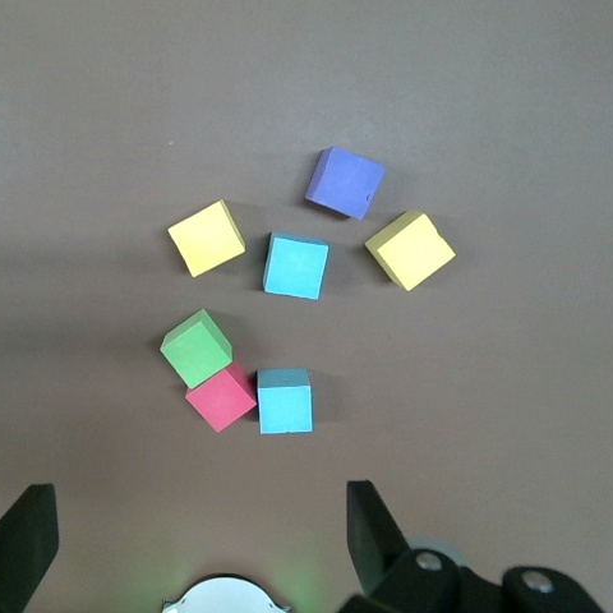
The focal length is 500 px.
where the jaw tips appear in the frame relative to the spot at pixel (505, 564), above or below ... above
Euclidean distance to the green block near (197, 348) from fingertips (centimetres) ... 39
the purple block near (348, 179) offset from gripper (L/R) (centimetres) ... right 13
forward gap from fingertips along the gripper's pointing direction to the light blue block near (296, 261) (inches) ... 15
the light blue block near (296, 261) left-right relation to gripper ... right
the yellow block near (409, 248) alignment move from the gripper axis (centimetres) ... right 20 / up 8
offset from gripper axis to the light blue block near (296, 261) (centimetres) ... right 8 / up 7
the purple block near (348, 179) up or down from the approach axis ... up
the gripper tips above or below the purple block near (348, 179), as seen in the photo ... below
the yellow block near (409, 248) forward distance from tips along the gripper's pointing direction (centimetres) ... 37
